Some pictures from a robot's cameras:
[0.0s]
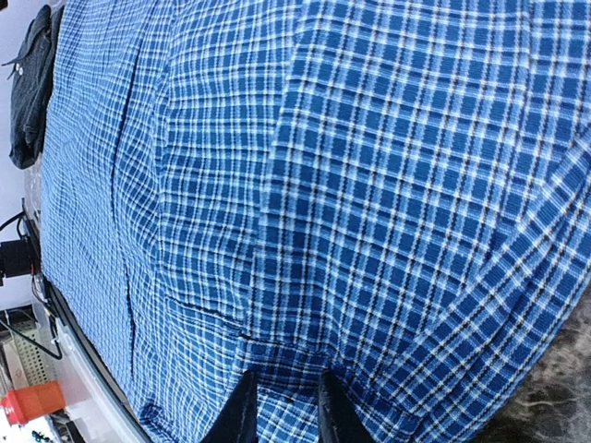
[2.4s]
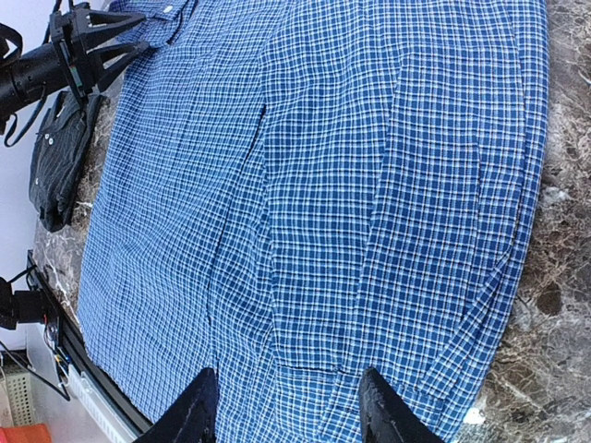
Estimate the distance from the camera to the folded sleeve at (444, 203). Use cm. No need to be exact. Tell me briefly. It's about 15 centimetres away.
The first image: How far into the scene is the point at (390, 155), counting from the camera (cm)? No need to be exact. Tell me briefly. About 8 centimetres from the camera.
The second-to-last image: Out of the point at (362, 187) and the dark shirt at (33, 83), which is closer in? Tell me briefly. Looks like the point at (362, 187).
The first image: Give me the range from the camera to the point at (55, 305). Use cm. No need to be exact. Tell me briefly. I'd estimate 37 centimetres.
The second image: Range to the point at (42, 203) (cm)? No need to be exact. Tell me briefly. The point at (42, 203) sits about 41 centimetres away.
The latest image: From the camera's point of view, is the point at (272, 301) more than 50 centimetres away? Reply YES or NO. NO
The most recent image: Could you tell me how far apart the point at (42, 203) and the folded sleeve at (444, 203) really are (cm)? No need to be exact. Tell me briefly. Around 54 centimetres.
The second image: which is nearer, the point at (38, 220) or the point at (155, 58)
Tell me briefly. The point at (155, 58).
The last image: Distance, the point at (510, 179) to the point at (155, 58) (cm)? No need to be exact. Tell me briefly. Just about 37 centimetres.
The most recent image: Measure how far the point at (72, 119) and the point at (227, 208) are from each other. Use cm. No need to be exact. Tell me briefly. It's about 38 centimetres.
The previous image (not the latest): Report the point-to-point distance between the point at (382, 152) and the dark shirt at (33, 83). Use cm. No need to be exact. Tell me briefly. About 46 centimetres apart.
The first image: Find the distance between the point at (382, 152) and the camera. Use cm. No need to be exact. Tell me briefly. 8 centimetres or so.
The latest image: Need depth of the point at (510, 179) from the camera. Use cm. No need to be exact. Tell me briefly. Looks like 13 centimetres.
